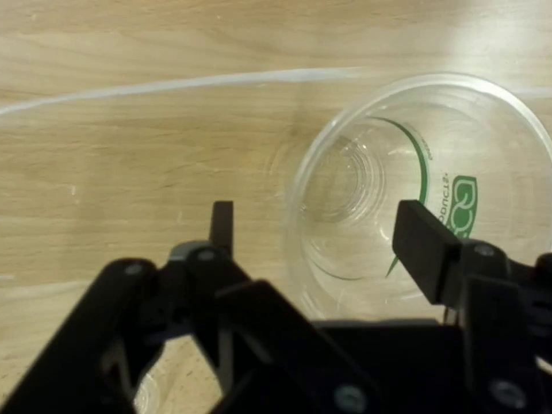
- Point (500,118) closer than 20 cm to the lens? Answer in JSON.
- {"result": false}
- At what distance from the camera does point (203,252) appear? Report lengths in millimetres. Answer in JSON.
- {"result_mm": 123}
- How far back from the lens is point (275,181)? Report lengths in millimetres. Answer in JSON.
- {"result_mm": 236}
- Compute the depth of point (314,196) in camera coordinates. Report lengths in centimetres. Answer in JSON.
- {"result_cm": 24.2}
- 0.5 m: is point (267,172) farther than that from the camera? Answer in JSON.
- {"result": false}
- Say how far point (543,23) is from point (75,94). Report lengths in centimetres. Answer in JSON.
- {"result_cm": 25.9}
